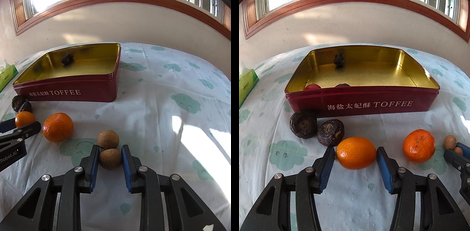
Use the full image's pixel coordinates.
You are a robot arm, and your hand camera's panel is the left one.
Q1. The brown longan at [110, 159] — depth? In cm, please. Format: JSON
A1. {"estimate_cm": 9.9}

Q2. Depth estimate for the spot at pixel [197, 120], please. In cm, please. Format: JSON
A2. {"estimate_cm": 15.2}

Q3. Estimate the distance from the camera to the spot at pixel [167, 57]. In cm, please. Format: JSON
A3. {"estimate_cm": 31.1}

Q4. What's the range from the camera to the spot at pixel [115, 104]? In cm, please. Format: JSON
A4. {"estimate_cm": 17.3}

Q5. What's the depth of the spot at pixel [108, 206] in this frame? In cm, please. Format: JSON
A5. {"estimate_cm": 8.5}

Q6. camera to the spot at pixel [132, 38] distance pls
In cm, please. Format: JSON
A6. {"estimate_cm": 47.4}

